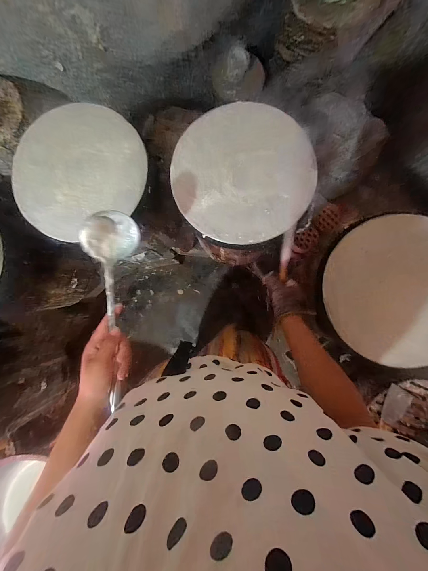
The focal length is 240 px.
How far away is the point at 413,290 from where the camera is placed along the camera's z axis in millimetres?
619

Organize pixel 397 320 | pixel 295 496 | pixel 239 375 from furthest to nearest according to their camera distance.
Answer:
pixel 397 320 → pixel 239 375 → pixel 295 496

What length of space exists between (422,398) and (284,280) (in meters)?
0.550

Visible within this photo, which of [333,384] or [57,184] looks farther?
[57,184]

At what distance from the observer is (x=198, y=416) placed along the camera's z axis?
10.53 inches

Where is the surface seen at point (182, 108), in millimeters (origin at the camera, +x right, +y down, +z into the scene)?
(-173, -982, 1310)

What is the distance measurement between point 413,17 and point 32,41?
59.82 inches

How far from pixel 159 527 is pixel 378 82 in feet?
6.133

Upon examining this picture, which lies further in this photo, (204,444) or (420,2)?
(420,2)

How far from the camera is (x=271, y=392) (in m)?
0.303

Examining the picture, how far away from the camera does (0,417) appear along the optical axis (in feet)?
2.688

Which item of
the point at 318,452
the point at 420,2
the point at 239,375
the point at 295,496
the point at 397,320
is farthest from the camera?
the point at 420,2

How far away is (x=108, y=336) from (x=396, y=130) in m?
1.773

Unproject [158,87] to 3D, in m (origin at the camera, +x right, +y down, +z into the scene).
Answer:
(-0.274, -0.984, 1.176)

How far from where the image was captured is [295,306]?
1.920 feet

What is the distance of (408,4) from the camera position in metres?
1.013

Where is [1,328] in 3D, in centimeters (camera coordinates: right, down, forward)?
(-128.7, 26.1, 143.6)

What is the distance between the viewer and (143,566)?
16.1 cm

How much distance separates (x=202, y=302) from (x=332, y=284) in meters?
1.023

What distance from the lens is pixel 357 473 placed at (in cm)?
20.6

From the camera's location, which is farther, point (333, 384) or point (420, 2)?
point (420, 2)

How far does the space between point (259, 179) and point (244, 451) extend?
610mm

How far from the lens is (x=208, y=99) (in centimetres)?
131.4
